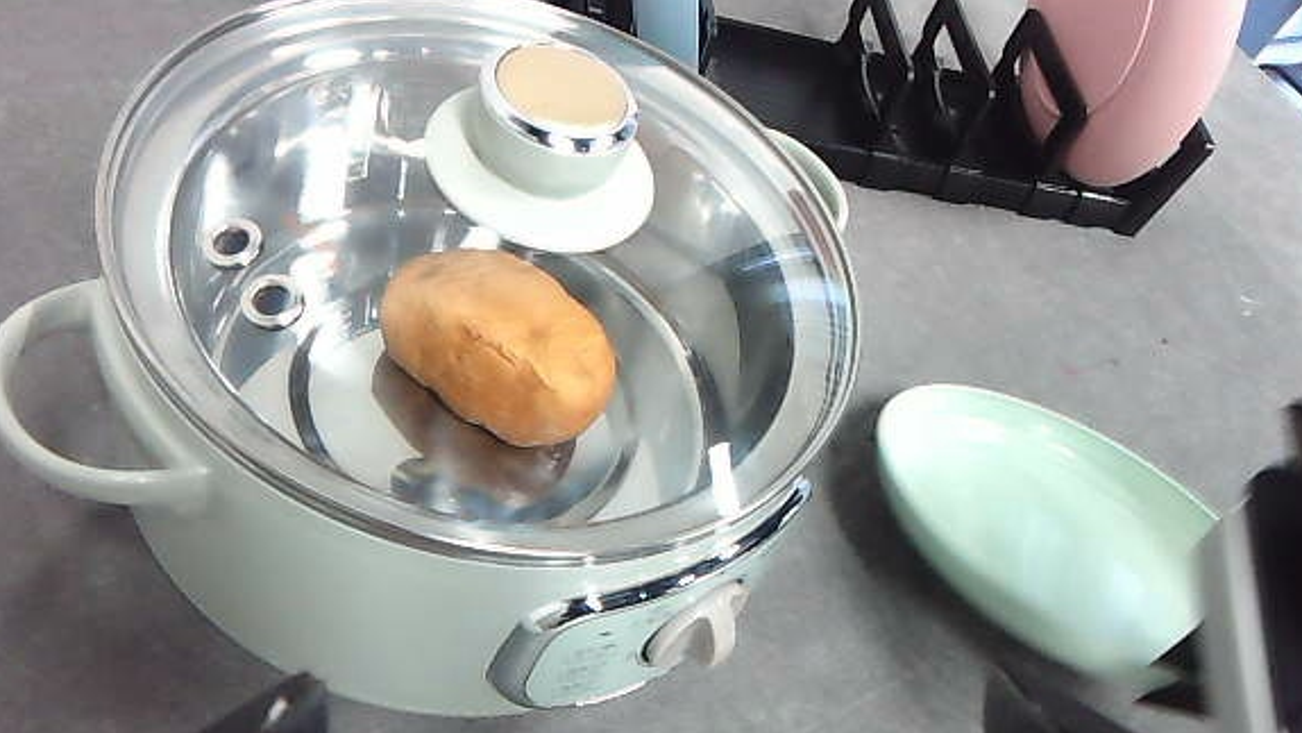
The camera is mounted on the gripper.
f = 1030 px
Measured in real life, the narrower of the lid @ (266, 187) and the potato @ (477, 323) is the potato.
The vertical direction in the picture that takes the green plate @ (1067, 538) to the potato is up.
With the potato as the reference, the lid lies to the left in the picture.
If the green plate @ (1067, 538) were picked up and set down at the lid, it would have traveled across the image to the left.
The vertical direction in the picture that takes the lid to the potato is down.
Pushing the potato to the green plate @ (1067, 538) moves it, in depth from the camera, farther
toward the lid, the camera-relative depth direction for the green plate @ (1067, 538): closer
